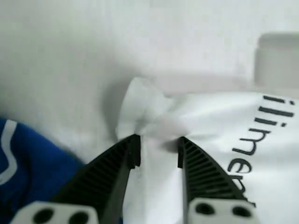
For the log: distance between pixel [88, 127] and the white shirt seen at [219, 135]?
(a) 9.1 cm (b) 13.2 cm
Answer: a
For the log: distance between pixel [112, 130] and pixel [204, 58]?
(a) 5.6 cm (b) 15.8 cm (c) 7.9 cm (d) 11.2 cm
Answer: c
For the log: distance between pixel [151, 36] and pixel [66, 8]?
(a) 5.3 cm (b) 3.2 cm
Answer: a
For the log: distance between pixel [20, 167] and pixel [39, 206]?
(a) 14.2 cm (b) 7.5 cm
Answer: b
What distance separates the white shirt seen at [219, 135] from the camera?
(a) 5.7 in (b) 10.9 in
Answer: a
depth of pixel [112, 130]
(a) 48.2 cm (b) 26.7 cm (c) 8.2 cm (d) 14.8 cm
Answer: d
